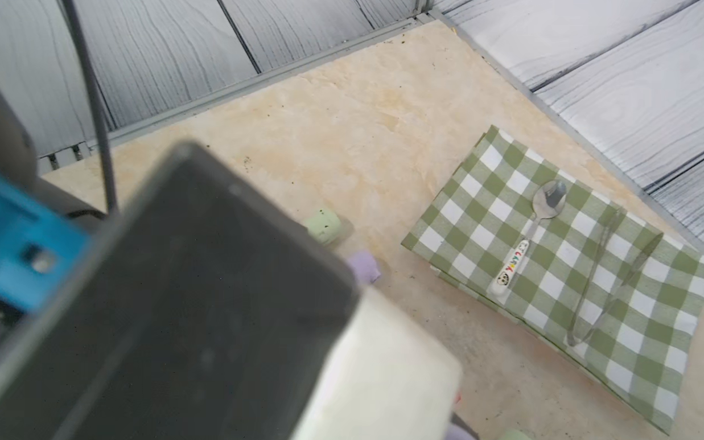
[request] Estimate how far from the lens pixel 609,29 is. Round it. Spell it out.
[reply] Fifty centimetres.
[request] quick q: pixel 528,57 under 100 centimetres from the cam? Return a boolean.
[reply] True
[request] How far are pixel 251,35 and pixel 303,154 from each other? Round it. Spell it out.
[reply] Twenty-one centimetres.
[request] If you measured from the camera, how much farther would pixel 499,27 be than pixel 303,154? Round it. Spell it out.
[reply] Ten centimetres.
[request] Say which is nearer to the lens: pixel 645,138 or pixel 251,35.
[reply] Pixel 645,138.
